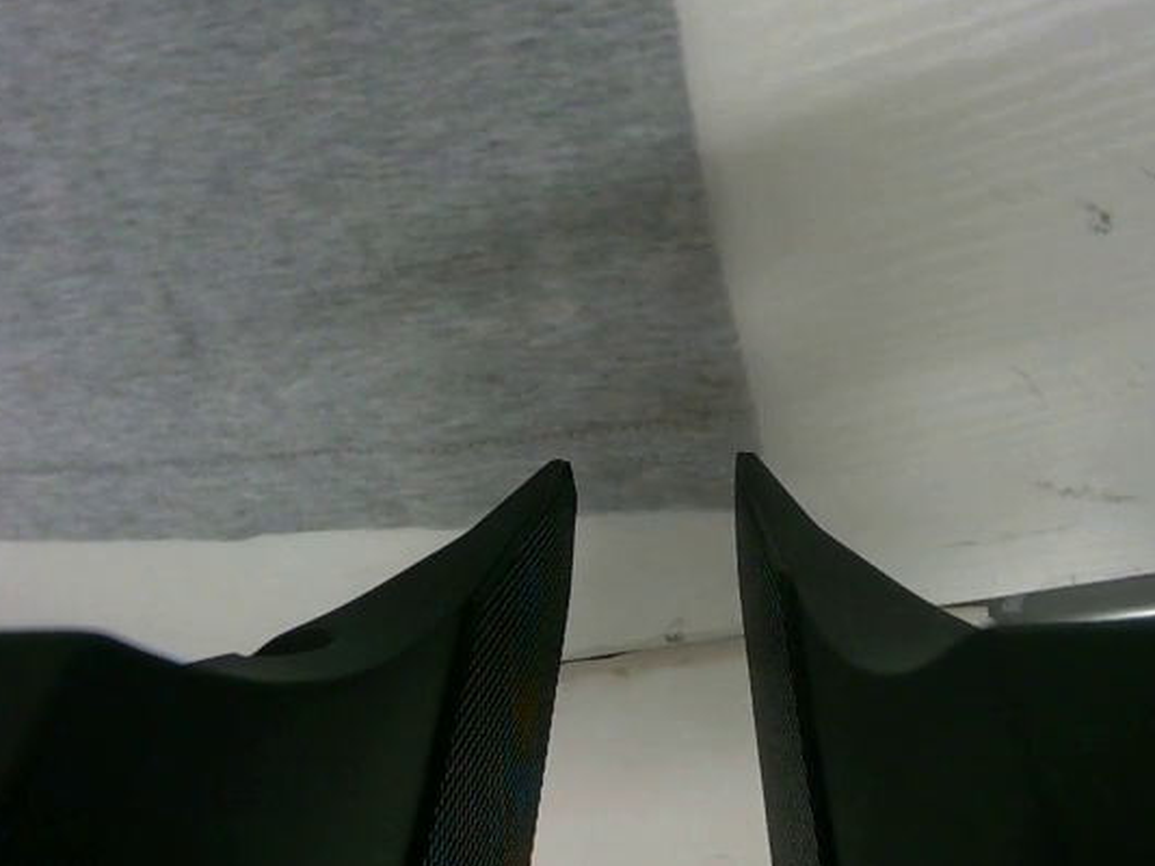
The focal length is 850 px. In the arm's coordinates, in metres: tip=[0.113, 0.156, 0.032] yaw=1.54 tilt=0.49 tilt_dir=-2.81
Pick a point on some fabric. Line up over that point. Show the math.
Fabric: pixel (347, 232)
Where the gripper would land: (673, 424)
Gap right in the image: about -0.061 m
Gap up in the image: about 0.037 m
Image right, in the arm's axes = (cos(yaw), sin(yaw)) = (cos(1.54), sin(1.54)) = (0.031, 1.000)
Image up, in the arm's axes = (-sin(yaw), cos(yaw)) = (-1.000, 0.031)
Move = gap right * image right + gap up * image up = -0.061 * (0.031, 1.000) + 0.037 * (-1.000, 0.031) = (-0.039, -0.060) m
New position = tip + move = (0.113, 0.156) + (-0.039, -0.060) = (0.074, 0.096) m
Distance to move = sqrt((-0.039)^2 + (-0.060)^2) = 0.072 m
Lined up before moving (within 0.02 m)? 0.072 >= 0.02, so no
